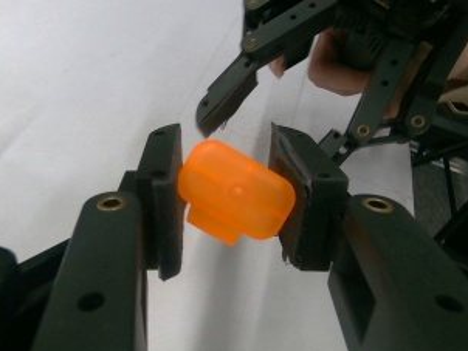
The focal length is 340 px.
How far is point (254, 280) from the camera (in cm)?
20.7
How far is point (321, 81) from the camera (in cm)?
20.9
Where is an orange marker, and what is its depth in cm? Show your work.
Location: (236, 201)
Endpoints: (182, 169), (283, 226)
Size in the image = √((283 − 182)² + (226 − 169)²) = 116 px
Actual size ≈ 3.0 cm
Distance = focal length × actual size ÷ size in the image = 340 × 3.0 ÷ 116 = 8.8 cm
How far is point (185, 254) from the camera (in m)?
0.211
